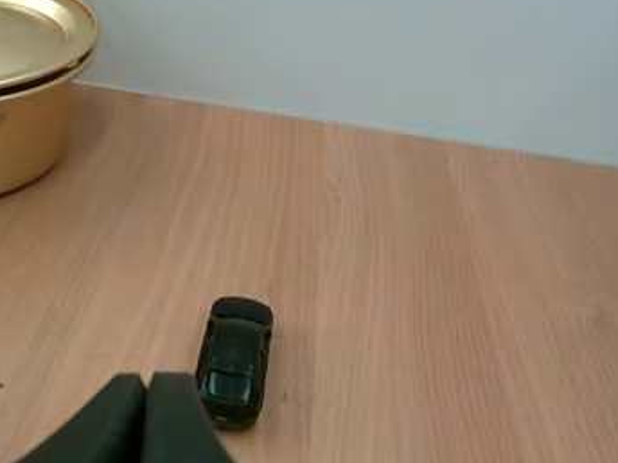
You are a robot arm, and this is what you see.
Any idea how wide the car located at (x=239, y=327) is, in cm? 2.7 cm.
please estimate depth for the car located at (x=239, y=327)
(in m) 0.286 m.
